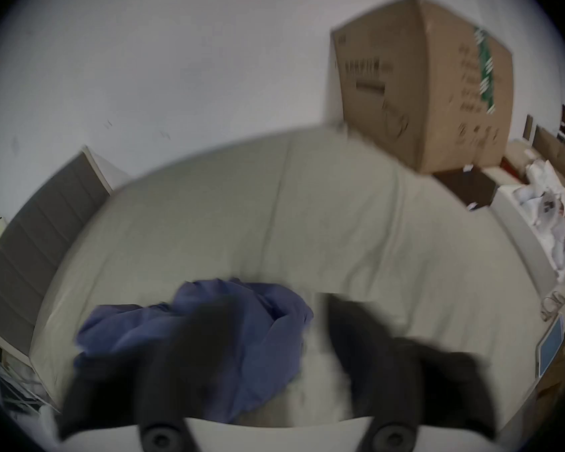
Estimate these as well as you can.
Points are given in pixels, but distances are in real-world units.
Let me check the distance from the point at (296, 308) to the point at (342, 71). around 94.8 cm
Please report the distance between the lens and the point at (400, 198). around 36.5 cm
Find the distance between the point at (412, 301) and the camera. around 21.5 cm
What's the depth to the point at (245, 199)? around 46.3 cm
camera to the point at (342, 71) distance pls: around 64.5 cm
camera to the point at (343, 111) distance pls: around 81.8 cm
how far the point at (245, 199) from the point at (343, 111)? around 74.4 cm
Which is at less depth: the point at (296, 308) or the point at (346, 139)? the point at (296, 308)
